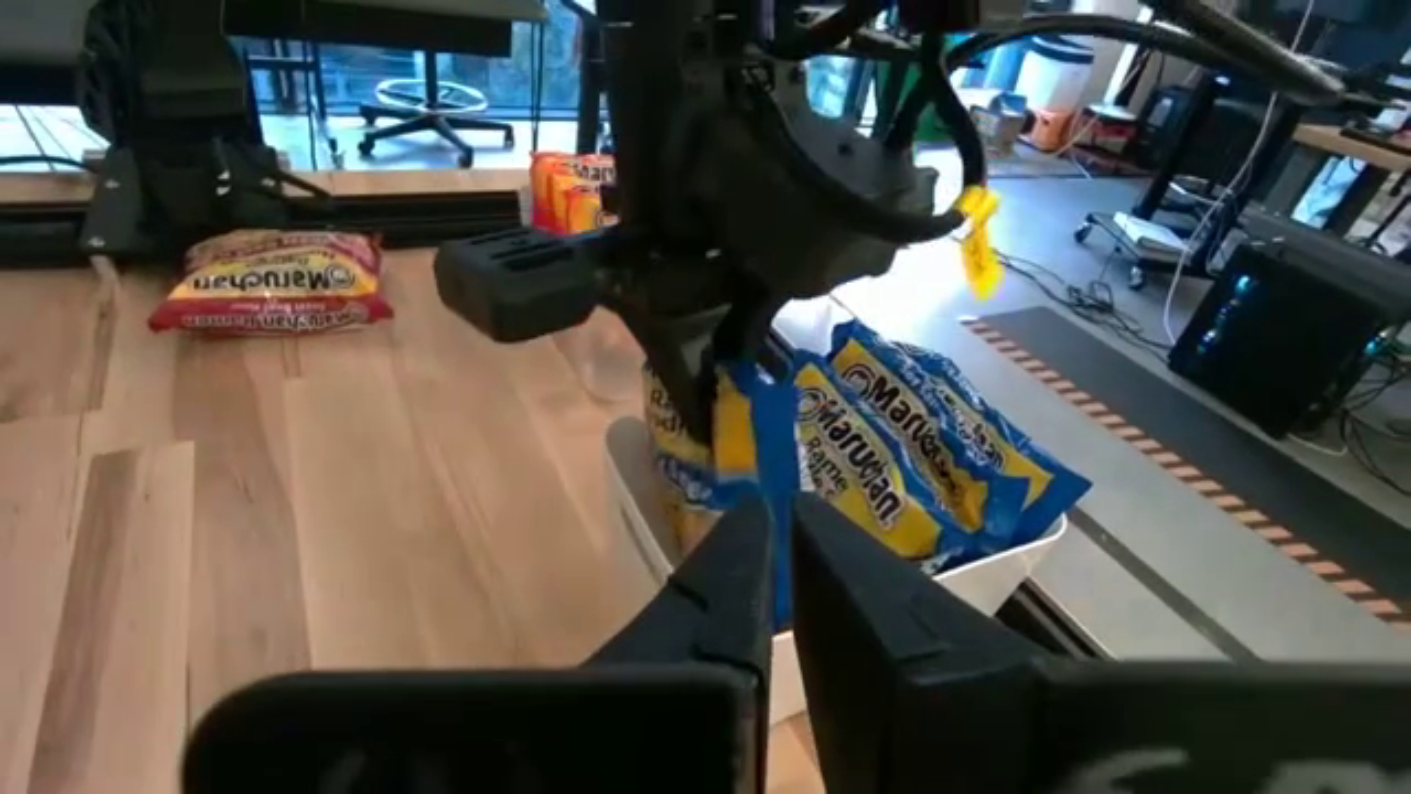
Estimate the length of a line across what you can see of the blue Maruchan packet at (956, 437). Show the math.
Actual span ≈ 13.6 cm
Edges: (844, 325), (1046, 527)
Span in the image = sqrt((1046 - 844)^2 + (527 - 325)^2) = 286 px
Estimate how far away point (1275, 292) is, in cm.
229.4
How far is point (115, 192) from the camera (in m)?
0.529
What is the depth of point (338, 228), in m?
0.585
